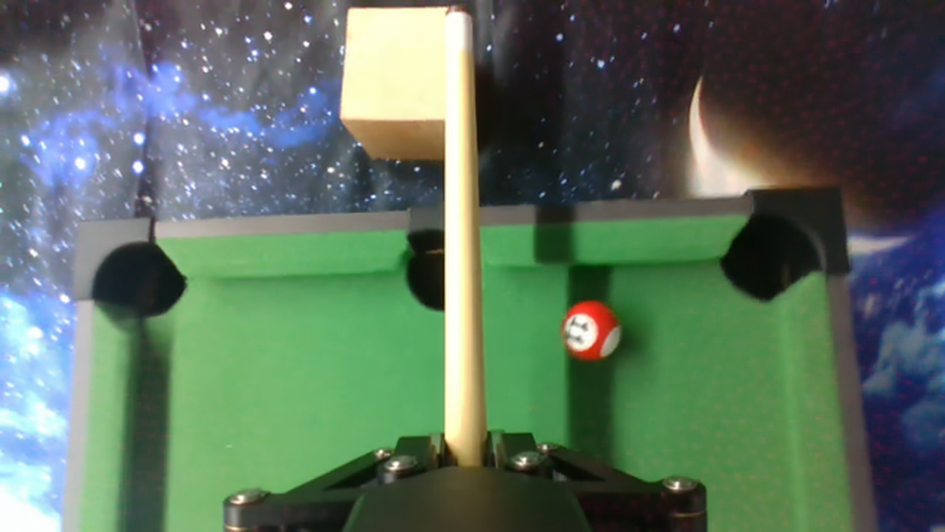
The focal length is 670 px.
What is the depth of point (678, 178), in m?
0.359
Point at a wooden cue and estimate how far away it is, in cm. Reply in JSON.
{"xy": [464, 435], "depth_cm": 16.6}
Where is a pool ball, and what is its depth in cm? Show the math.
Position in the image: (592, 325)
Edge pixels: (561, 331), (620, 331)
Size in pixels = 620 - 561 = 59 px
True size: about 2.4 cm
Depth = focal length * true size / size in pixels = 670 * 2.4 / 59 = 27.3 cm
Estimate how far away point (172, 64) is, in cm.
40.4
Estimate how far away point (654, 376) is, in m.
0.290
